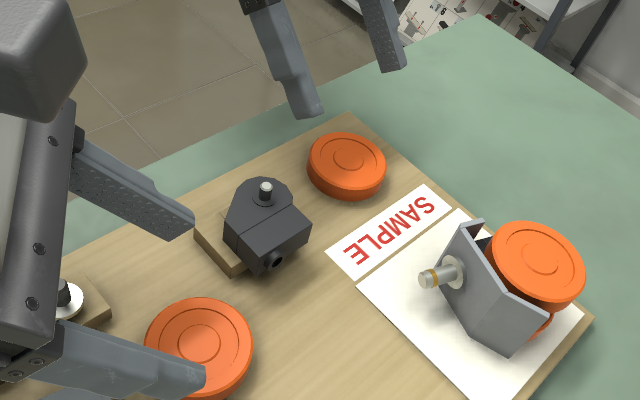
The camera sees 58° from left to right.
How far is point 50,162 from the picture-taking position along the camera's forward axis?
0.713 ft

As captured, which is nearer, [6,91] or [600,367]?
[6,91]

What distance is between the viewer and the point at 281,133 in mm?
477

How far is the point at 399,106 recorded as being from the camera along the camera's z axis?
1.734ft

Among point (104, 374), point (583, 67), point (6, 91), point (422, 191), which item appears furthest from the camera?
point (583, 67)

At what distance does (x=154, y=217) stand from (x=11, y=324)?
4.86 inches

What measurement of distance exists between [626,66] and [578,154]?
1.576 meters

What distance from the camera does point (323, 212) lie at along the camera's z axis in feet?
1.377

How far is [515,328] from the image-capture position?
1.133 ft

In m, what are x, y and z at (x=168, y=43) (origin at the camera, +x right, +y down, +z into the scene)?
(-0.462, -0.478, 1.772)

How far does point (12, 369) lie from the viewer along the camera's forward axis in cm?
19.4

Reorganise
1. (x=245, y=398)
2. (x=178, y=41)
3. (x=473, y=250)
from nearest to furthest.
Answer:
(x=245, y=398), (x=473, y=250), (x=178, y=41)

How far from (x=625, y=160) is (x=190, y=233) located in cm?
40.5

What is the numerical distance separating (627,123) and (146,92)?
132.2 cm

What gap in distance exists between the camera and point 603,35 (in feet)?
6.146

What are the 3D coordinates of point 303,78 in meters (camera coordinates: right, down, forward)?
(-0.010, -0.076, 0.365)

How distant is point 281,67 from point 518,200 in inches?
9.26

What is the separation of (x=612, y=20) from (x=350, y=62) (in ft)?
2.740

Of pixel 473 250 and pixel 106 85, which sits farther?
pixel 106 85

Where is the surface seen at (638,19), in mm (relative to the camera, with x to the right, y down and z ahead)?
(975, -553, 1777)

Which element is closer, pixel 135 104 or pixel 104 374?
pixel 104 374

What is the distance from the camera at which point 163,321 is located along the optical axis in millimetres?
326

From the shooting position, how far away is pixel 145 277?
0.359 m
